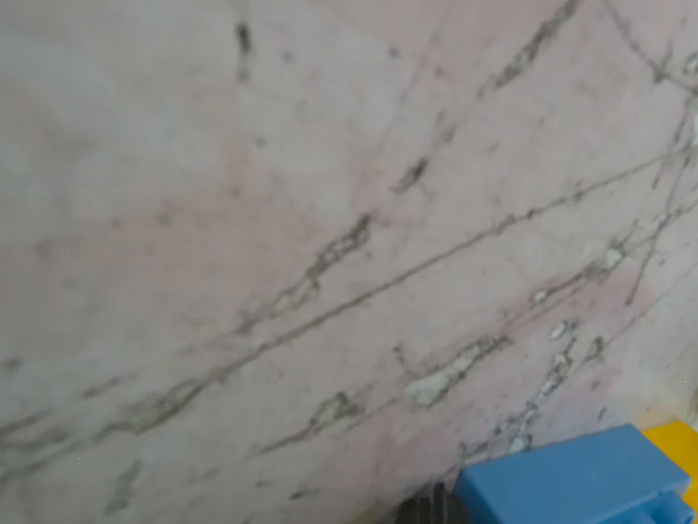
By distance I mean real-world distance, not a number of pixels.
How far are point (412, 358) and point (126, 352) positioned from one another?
0.039m

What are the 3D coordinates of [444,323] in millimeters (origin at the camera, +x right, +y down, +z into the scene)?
(15, 9, 76)

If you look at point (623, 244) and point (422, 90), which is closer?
point (422, 90)

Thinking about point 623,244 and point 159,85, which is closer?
point 159,85

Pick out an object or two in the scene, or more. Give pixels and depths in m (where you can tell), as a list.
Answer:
- blue brick (575, 504): 0.091 m
- yellow brick (690, 456)

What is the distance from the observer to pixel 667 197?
0.087 metres

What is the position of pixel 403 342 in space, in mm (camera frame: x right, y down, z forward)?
(9, 11, 74)

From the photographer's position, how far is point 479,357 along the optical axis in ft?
0.272

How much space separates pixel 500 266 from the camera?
75 mm

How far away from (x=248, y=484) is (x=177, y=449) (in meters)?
0.013

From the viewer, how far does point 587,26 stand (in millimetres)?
62

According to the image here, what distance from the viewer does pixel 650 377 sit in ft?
0.386

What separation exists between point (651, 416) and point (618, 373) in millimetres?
34

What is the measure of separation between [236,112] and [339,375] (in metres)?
0.037

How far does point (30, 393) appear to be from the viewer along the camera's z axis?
5.5 cm

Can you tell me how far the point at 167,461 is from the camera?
0.065 m

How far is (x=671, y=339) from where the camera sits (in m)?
0.114
